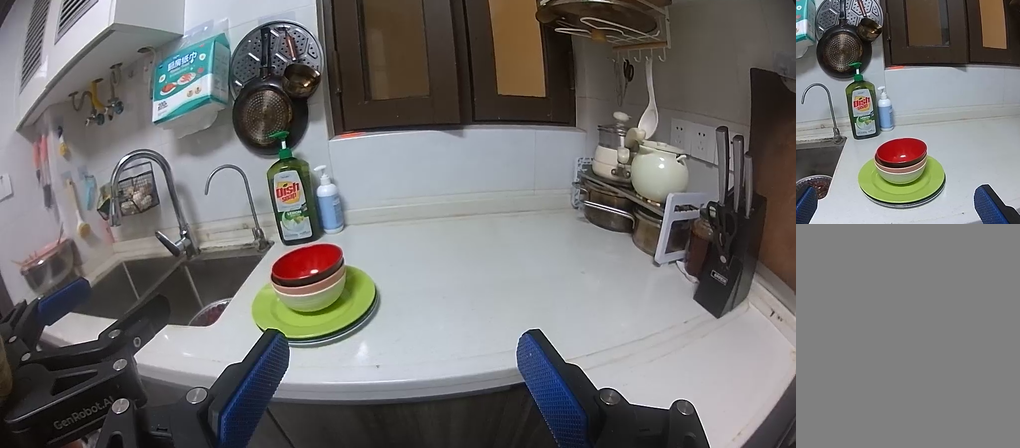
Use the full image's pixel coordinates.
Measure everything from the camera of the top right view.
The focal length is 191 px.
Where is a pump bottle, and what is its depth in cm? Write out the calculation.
Location: (885, 112)
Edges: (882, 87), (888, 131)
Span in pixels = sqrt((888 - 882)^2 + (131 - 87)^2) = 44 px
Actual span: about 17.3 cm
Depth = focal length * actual span / span in pixels = 191 * 17.3 / 44 = 75.1 cm
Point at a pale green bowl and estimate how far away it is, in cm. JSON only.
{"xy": [901, 176], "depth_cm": 39.2}
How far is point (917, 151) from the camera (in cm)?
44.7
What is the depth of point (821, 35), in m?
0.632
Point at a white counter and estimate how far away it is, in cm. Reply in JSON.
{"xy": [990, 156], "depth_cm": 51.5}
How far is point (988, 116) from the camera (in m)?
0.808
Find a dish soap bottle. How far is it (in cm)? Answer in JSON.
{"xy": [862, 107], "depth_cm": 65.1}
